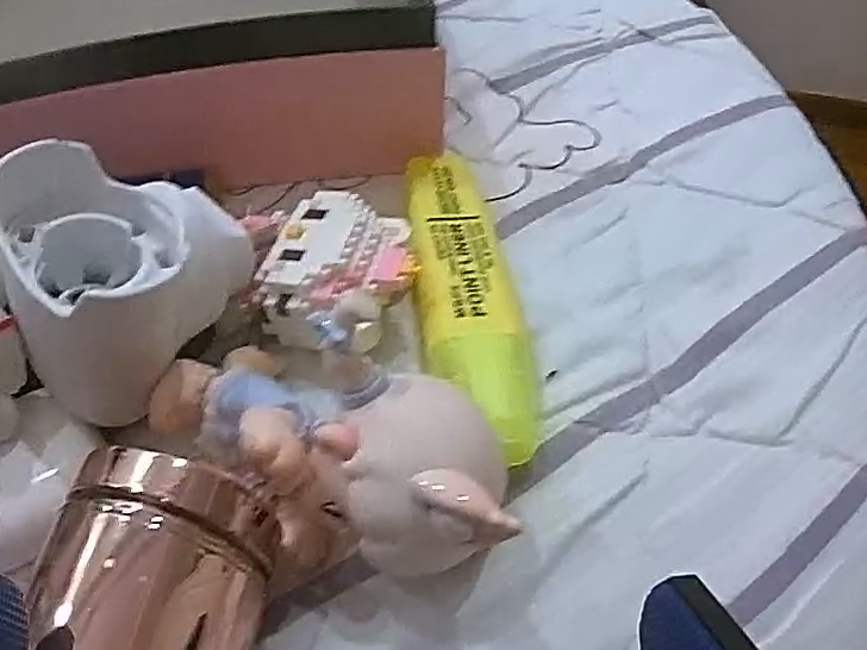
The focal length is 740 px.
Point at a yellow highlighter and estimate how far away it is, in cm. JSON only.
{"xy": [478, 345], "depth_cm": 17.5}
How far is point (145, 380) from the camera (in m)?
0.158
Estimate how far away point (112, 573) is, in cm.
12.6
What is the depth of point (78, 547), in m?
0.130
